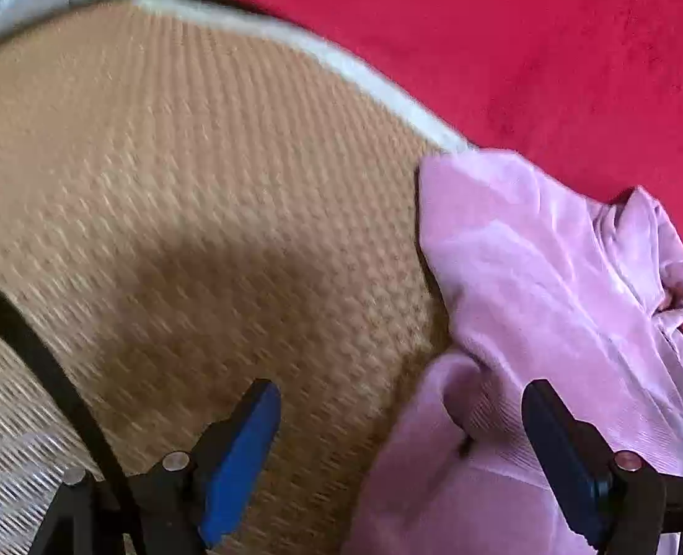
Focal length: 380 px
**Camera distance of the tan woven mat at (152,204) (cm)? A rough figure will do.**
About 14 centimetres from the camera.

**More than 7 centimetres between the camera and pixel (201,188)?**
yes

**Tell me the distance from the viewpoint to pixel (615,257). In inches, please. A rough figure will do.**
About 11 inches from the camera.

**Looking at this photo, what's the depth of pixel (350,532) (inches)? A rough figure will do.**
Its depth is about 4 inches.

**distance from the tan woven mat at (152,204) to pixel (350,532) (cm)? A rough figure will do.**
Estimated: 15 centimetres.

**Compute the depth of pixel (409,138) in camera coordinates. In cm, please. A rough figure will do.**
25 centimetres.

